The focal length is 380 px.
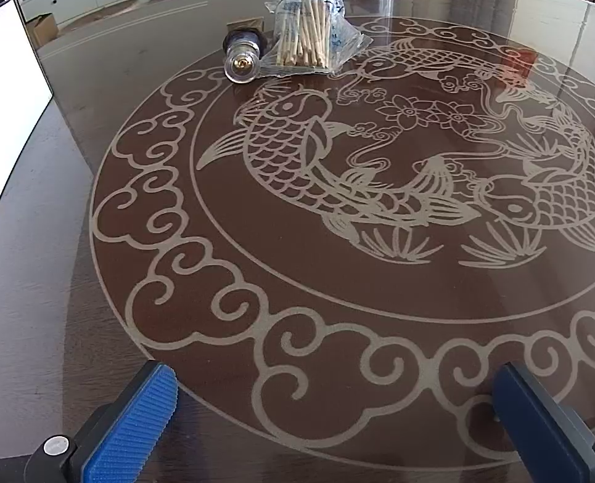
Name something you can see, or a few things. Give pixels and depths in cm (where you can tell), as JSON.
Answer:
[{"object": "small glass bottle", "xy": [243, 55]}, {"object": "round table", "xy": [31, 322], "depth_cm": 13.5}]

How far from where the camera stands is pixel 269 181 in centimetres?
16.9

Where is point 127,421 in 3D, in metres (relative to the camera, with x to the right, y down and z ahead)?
(-0.044, 0.044, 0.081)

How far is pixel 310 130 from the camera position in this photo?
0.620 feet

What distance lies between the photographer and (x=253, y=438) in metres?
0.10

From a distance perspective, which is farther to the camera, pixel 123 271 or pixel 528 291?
pixel 123 271

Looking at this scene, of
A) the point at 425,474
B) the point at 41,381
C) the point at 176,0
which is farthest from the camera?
the point at 176,0

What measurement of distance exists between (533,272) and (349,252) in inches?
2.96

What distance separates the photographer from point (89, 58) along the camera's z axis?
12.06 inches

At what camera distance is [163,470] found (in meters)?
0.10

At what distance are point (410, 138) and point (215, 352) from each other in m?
0.14

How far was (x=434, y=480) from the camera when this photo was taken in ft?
0.30

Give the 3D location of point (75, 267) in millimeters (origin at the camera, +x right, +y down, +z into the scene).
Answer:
(-100, 11, 150)

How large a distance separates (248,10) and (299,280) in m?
0.31

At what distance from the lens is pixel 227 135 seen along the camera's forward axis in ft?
0.64

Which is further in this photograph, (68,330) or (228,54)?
(228,54)

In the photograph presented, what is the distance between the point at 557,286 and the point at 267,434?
121 millimetres

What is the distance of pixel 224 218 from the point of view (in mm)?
158
